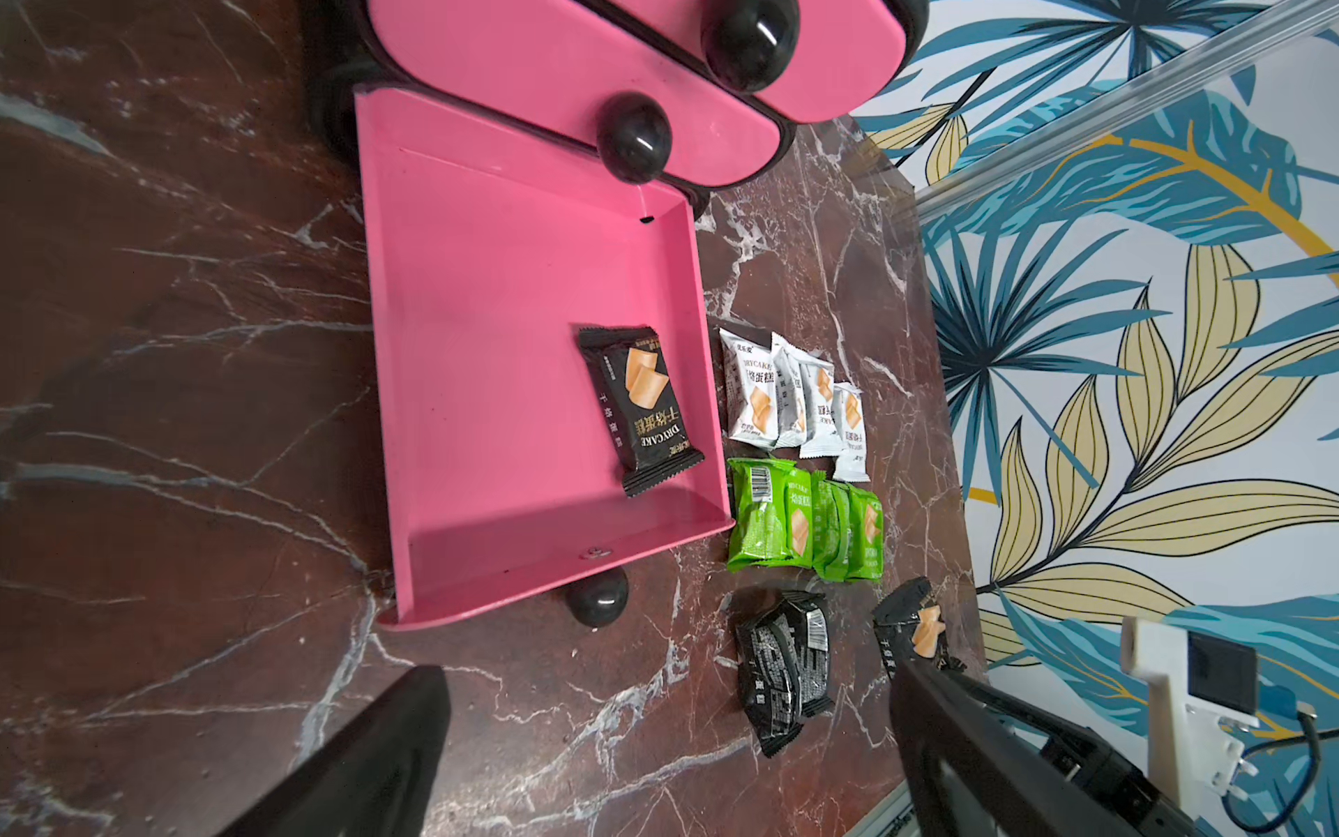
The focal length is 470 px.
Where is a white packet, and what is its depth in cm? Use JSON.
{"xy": [750, 373], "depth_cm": 34.4}
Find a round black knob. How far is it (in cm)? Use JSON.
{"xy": [634, 137], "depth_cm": 17.9}
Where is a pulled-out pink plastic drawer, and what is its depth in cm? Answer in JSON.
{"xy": [518, 248], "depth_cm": 23.7}
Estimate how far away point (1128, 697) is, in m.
0.550
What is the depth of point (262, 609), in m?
0.161
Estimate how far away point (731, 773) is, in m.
0.290
